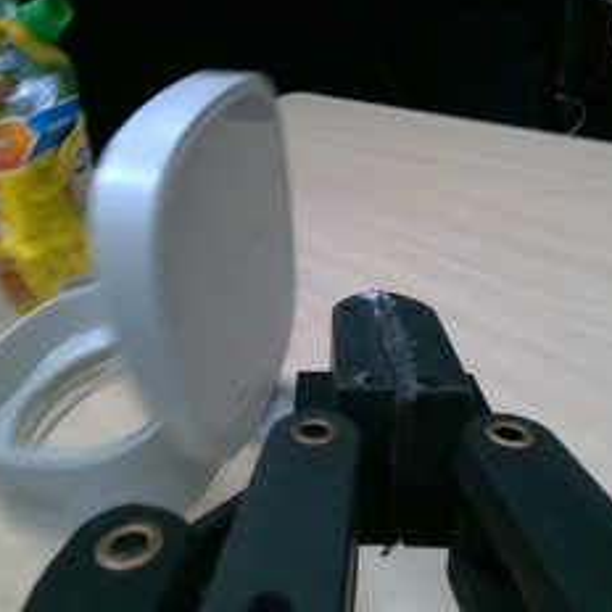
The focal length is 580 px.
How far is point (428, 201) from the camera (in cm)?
45.2
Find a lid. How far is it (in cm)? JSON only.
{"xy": [188, 199], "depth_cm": 10.9}
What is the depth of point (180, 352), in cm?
11.3
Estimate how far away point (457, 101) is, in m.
1.486
